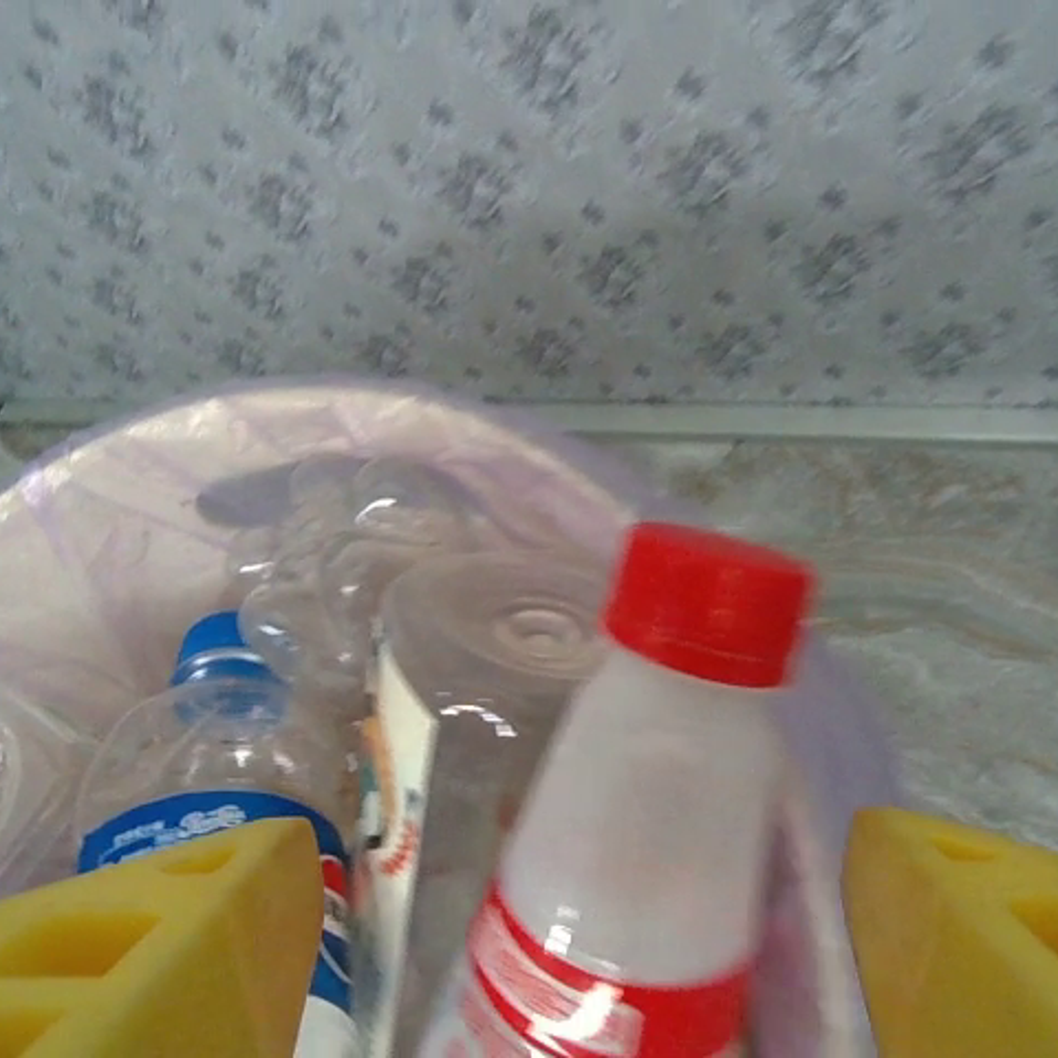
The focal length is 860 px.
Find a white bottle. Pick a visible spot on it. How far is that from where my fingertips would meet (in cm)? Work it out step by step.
Where the fingertips would meet: at (583, 856), depth ≈ 9.3 cm
White bottle: at (611, 935), depth ≈ 12.2 cm
Forward = object depth − fingertip depth = 12.2 − 9.3 = 2.9 cm
Right of the fingertips ≈ 0.4 cm
Down from the fingertips ≈ 2.2 cm
Straight-line distance = √(forward² + right² + down²) = √(2.9² + 0.4² + 2.2²) = 3.7 cm
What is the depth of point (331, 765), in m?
0.194
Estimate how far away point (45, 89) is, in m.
0.423
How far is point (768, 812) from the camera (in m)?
0.134
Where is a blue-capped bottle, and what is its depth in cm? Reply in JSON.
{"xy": [221, 750], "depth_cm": 19.1}
